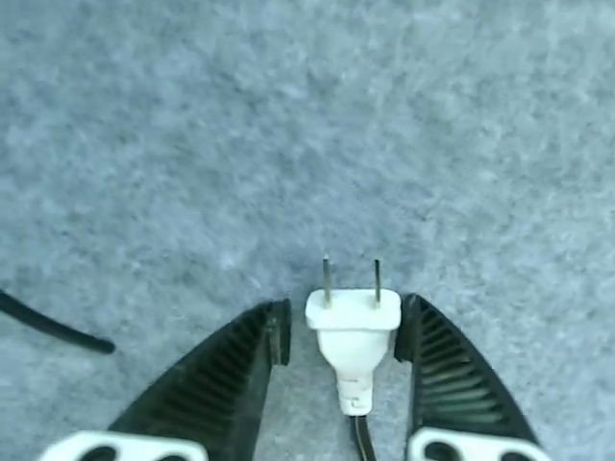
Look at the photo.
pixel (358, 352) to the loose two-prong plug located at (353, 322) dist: 9 mm
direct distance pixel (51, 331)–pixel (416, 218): 103 mm
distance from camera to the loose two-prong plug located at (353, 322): 106 mm
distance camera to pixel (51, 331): 118 mm
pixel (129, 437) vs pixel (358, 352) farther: Pixel (358, 352)
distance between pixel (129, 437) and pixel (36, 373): 67 mm
